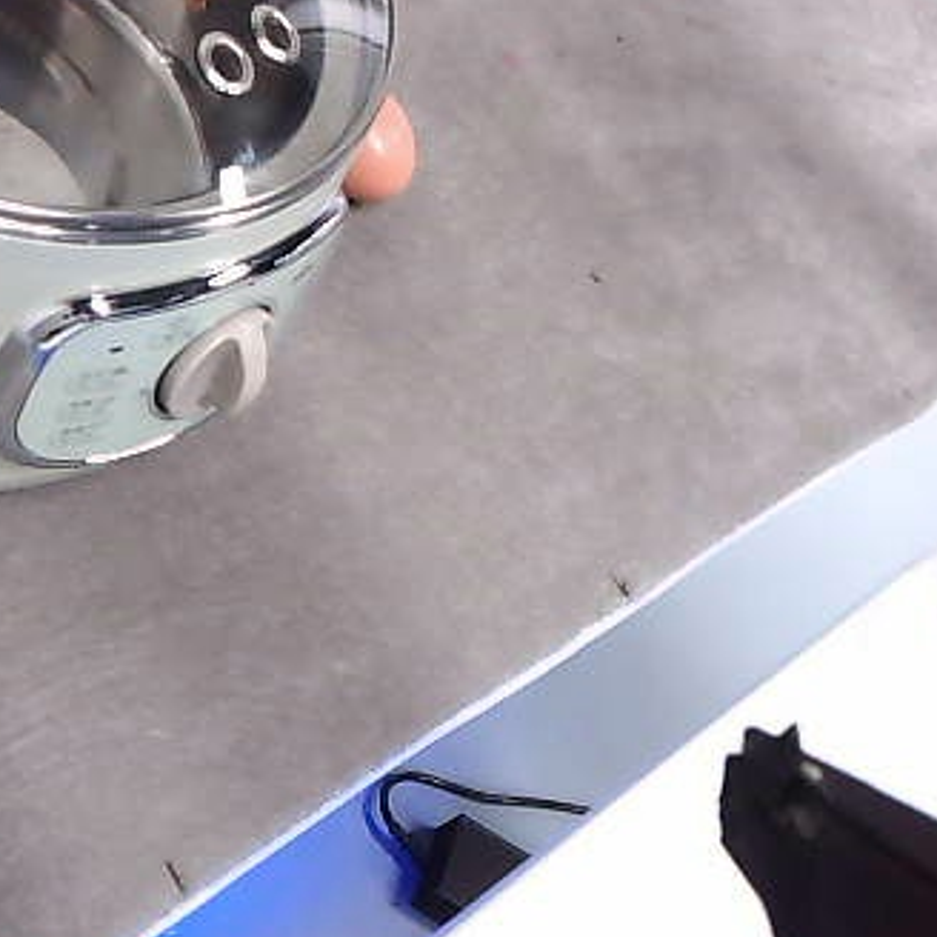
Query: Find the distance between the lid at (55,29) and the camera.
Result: Approx. 0.454 m
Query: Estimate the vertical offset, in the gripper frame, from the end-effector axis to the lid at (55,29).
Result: Up by 0.072 m
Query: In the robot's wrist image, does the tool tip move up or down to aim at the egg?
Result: Up
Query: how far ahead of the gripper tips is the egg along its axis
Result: Approx. 0.443 m
